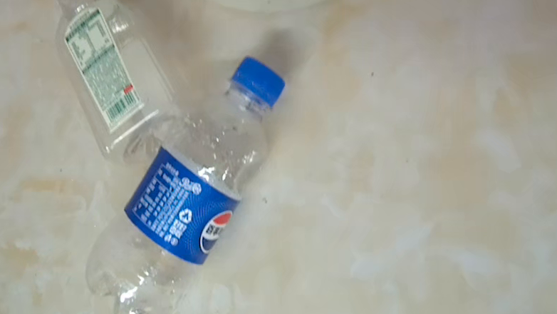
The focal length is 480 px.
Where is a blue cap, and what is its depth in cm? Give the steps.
Location: (253, 73)
Edges: (238, 66), (280, 95)
Apparent size = √((280 − 238)² + (95 − 66)²) = 51 px
Actual size ≈ 2.9 cm
Depth = focal length × actual size ÷ apparent size = 480 × 2.9 ÷ 51 = 27.3 cm
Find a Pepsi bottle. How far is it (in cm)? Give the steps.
Location: (158, 240)
Edges: (149, 168), (232, 214)
Apparent size = √((232 − 149)² + (214 − 168)²) = 95 px
Actual size ≈ 5.3 cm
Depth = focal length × actual size ÷ apparent size = 480 × 5.3 ÷ 95 = 26.8 cm
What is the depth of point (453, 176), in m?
0.261
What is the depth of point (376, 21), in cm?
29.3
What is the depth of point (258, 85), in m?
0.279
